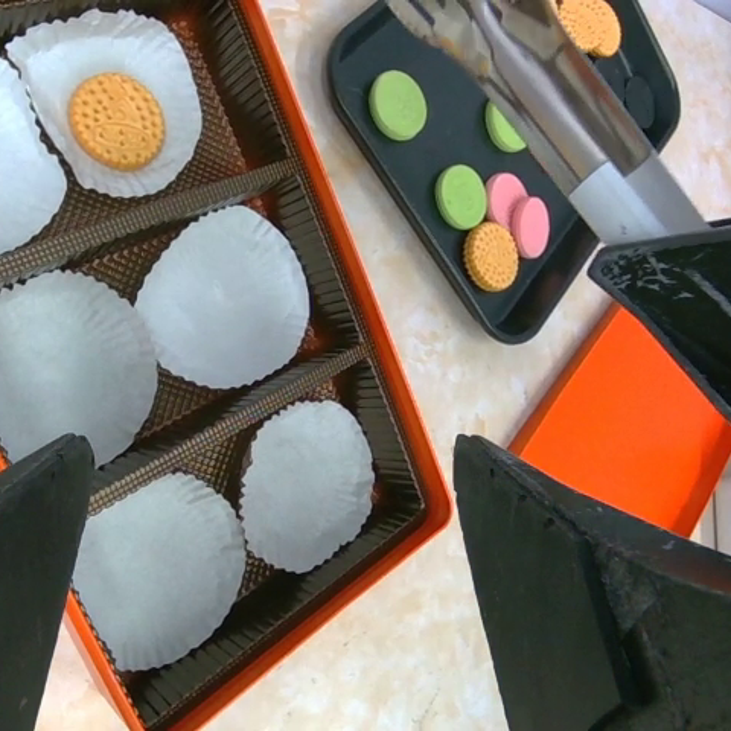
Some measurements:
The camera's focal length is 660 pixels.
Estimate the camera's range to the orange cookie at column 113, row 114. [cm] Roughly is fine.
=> Estimated at 32 cm.
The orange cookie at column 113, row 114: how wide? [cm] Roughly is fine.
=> Somewhere near 5 cm.
